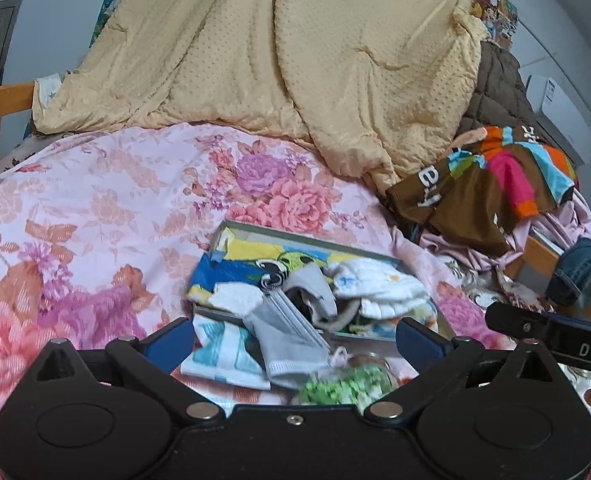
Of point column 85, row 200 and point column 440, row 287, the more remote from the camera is point column 440, row 287.
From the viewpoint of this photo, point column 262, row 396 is 26.8 cm away.
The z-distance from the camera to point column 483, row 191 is 59.5 cm.
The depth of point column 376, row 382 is 28.1 cm.
